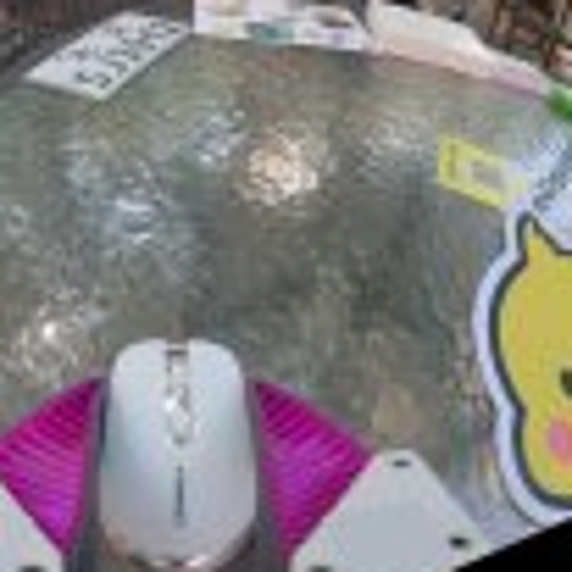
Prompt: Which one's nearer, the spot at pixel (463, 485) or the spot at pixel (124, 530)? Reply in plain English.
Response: From the camera's viewpoint, the closer of the spot at pixel (463, 485) and the spot at pixel (124, 530) is the spot at pixel (124, 530).

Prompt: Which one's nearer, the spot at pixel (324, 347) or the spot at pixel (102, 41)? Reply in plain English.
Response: From the camera's viewpoint, the closer of the spot at pixel (324, 347) and the spot at pixel (102, 41) is the spot at pixel (324, 347).

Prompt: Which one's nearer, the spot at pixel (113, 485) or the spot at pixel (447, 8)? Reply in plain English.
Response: From the camera's viewpoint, the closer of the spot at pixel (113, 485) and the spot at pixel (447, 8) is the spot at pixel (113, 485).

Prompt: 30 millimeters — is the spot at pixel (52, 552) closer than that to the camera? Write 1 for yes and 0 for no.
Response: 0

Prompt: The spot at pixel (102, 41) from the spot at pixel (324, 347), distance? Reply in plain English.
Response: The direct distance between the spot at pixel (102, 41) and the spot at pixel (324, 347) works out to 363 millimeters.

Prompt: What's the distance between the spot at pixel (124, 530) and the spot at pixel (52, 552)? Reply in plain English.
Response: The spot at pixel (52, 552) lies at a distance from the spot at pixel (124, 530) of about 53 millimeters.

